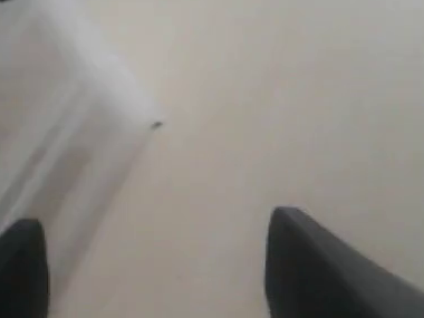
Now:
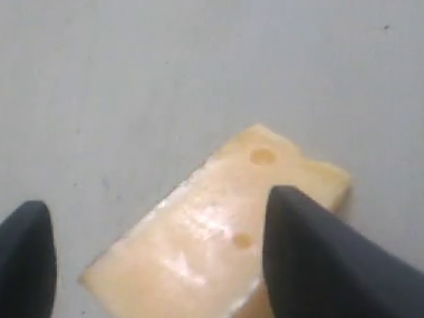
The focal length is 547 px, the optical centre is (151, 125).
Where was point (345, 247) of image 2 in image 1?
on the gripper
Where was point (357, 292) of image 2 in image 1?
on the gripper
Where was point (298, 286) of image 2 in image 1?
on the gripper
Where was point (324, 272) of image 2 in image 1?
on the gripper
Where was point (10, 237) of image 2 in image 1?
on the gripper
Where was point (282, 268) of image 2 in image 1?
on the gripper
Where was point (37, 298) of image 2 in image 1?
on the gripper
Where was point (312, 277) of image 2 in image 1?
on the gripper
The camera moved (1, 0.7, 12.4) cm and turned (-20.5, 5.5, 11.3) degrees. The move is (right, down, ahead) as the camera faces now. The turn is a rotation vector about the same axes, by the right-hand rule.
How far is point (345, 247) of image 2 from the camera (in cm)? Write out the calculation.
Match in image 1: it moves with the camera, so can't triangulate
Depth ≈ 9.4 cm
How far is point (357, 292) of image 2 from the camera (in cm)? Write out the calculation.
Match in image 1: it moves with the camera, so can't triangulate
Depth ≈ 8.0 cm
